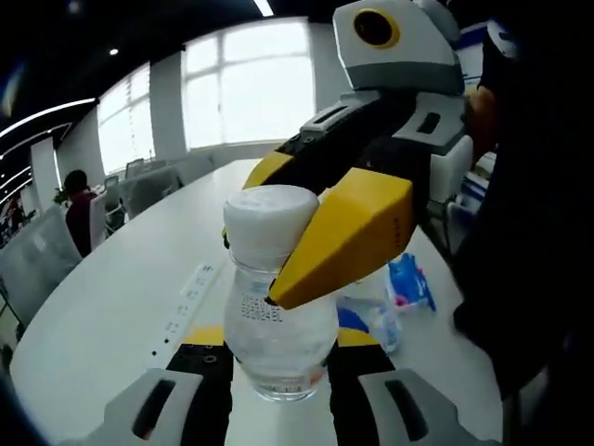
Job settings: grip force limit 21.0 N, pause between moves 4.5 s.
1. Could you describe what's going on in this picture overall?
Two grippers with yellow-tipped fingers are at a clear, white-topped bottle above a white table in an office. A power strip and some small colourful packages lie on the table. Someone sits off to the left, and bright windows line the back wall.
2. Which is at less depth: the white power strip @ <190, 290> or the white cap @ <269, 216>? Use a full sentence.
Of the white power strip @ <190, 290> and the white cap @ <269, 216>, nearest the camera position is the white cap.
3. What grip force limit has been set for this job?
The grip force limit is set to 21.0 N.
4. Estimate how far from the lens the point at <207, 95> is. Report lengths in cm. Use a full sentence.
The camera is separated from the point at <207, 95> by 211.9 cm.
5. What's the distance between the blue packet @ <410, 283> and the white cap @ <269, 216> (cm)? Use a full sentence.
Measured in 3D, the distance from the blue packet @ <410, 283> to the white cap @ <269, 216> is 37.5 cm.
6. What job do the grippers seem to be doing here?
Handling a bottle, perhaps opening or closing it
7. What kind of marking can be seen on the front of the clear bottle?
Small rows of dark print
